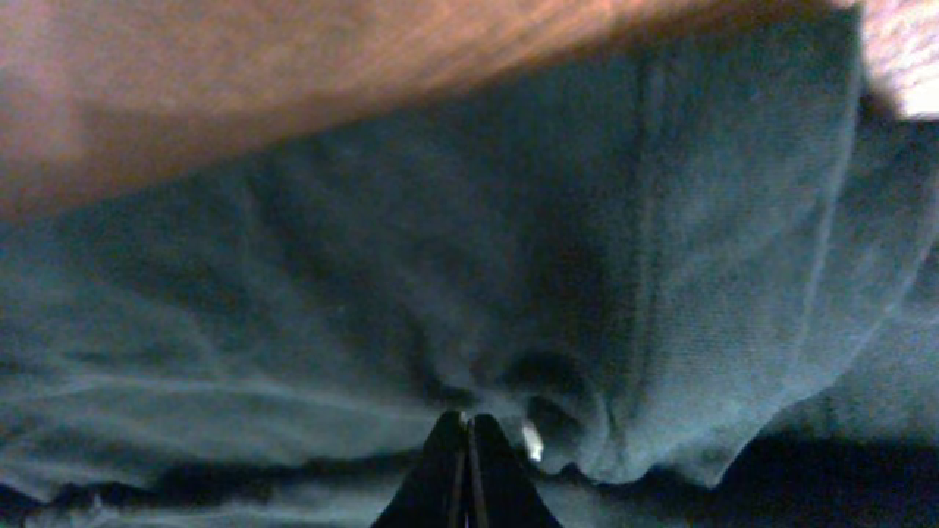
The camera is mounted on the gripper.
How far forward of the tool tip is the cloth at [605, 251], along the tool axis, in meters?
About 0.017 meters, forward only.

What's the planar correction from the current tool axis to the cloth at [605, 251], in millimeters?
It's 28 millimeters to the right and 33 millimeters up.

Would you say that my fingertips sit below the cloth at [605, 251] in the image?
Yes.

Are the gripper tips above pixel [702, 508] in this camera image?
Yes.

